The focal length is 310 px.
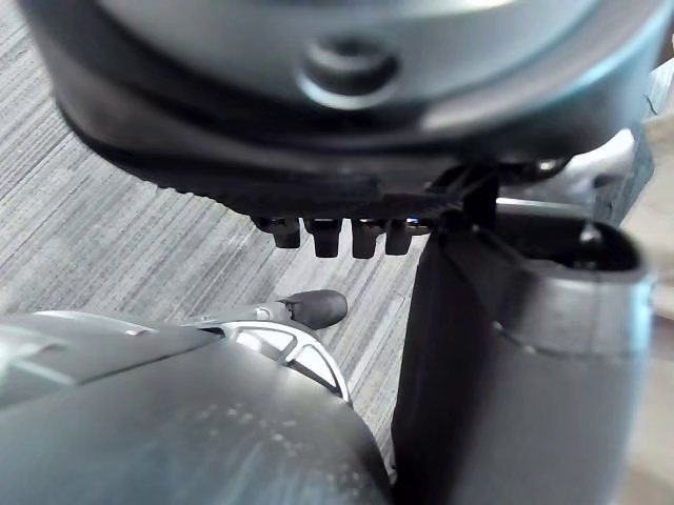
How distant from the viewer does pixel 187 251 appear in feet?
1.787

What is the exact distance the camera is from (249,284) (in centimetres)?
56.2

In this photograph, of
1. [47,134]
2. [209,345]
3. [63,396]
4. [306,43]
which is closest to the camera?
[306,43]

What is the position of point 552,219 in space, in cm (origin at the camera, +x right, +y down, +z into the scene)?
(3.5, -0.9, 5.5)

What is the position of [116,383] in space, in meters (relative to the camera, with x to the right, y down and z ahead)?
(-0.054, 0.026, 0.072)

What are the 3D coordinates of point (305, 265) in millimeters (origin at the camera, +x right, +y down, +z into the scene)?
(-84, -9, 583)

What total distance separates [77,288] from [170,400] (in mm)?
597

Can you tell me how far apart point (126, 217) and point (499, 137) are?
2.059 feet

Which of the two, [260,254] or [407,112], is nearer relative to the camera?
[407,112]

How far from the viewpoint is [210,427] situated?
0.224 feet

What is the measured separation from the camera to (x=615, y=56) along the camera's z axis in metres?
0.043

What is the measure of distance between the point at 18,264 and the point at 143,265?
0.187 metres

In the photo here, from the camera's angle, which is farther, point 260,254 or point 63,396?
point 260,254

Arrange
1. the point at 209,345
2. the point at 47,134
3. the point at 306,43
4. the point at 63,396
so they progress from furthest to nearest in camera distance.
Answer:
the point at 47,134
the point at 209,345
the point at 63,396
the point at 306,43

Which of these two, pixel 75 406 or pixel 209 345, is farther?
pixel 209 345

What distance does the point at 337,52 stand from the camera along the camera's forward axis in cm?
4.3

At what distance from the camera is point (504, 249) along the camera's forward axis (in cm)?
4.8

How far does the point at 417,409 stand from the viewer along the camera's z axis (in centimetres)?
6.3

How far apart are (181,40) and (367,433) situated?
0.342 feet

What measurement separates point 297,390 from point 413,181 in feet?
0.246

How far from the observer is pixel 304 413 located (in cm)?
8.6

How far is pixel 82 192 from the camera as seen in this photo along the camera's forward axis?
519 mm

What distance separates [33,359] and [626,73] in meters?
0.131
